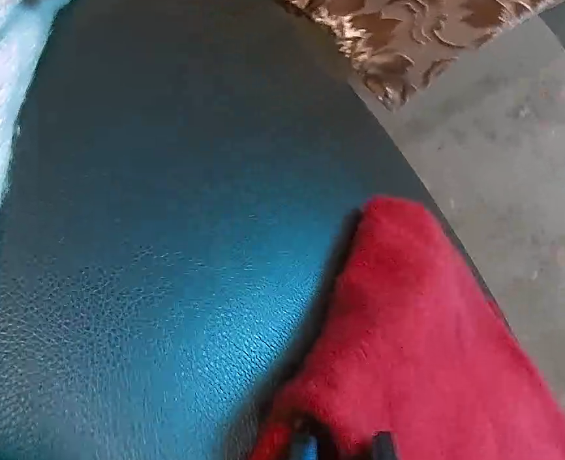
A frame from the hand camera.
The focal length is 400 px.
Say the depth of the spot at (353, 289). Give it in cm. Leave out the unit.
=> 16.7
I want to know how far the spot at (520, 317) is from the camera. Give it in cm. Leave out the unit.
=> 55.5
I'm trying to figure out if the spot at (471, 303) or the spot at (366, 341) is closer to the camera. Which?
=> spot at (366, 341)
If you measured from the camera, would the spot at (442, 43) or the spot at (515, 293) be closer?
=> spot at (442, 43)
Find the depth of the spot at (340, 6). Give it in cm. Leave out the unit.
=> 38.4
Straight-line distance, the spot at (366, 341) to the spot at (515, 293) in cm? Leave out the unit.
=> 53.7
